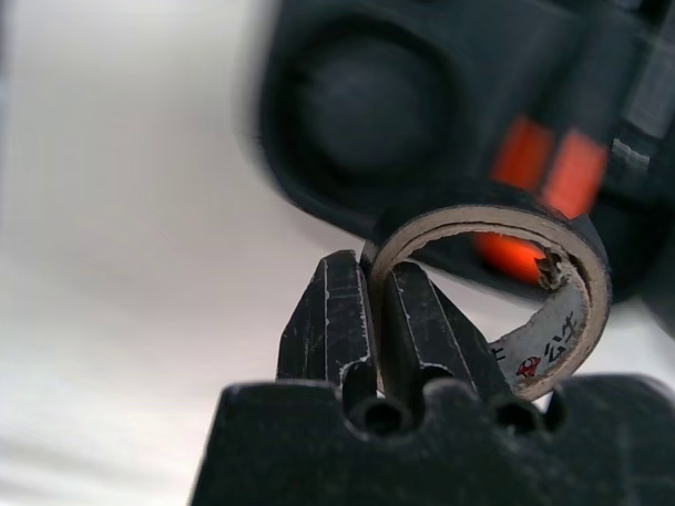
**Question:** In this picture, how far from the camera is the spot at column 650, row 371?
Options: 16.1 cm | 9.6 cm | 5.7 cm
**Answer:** 16.1 cm

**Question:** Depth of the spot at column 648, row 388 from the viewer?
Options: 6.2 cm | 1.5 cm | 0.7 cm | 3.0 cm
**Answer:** 6.2 cm

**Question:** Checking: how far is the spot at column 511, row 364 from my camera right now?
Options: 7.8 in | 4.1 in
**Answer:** 4.1 in

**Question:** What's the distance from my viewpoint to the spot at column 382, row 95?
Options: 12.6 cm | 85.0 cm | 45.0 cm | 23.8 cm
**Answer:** 12.6 cm

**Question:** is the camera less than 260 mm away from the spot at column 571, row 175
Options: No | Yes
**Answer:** Yes

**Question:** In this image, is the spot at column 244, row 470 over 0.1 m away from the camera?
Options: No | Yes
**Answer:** No

